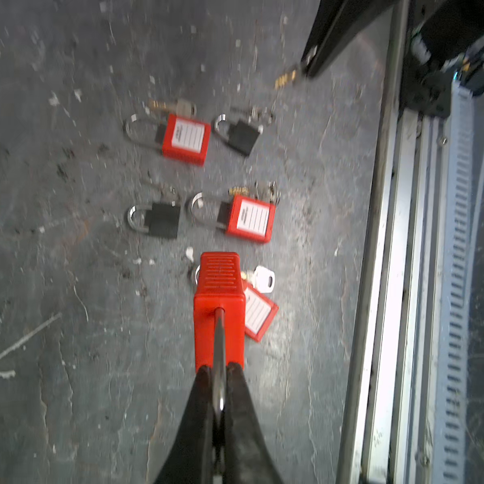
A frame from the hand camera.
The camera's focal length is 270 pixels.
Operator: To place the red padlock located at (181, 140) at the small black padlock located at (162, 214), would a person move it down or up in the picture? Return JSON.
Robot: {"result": "down"}
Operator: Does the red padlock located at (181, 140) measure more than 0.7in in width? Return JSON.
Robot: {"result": true}
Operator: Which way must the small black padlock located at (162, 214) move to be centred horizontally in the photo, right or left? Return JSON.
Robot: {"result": "right"}
